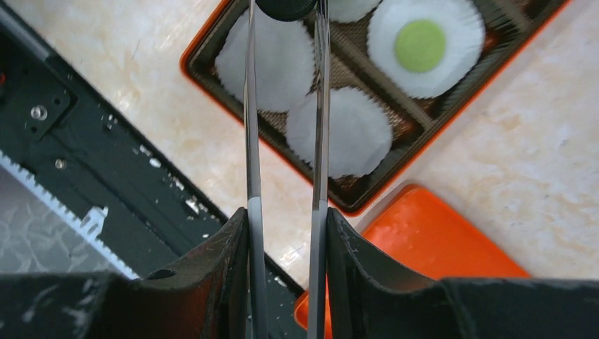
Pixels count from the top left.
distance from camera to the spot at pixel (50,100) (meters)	0.306
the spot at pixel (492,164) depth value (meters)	0.308
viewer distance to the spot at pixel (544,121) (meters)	0.297
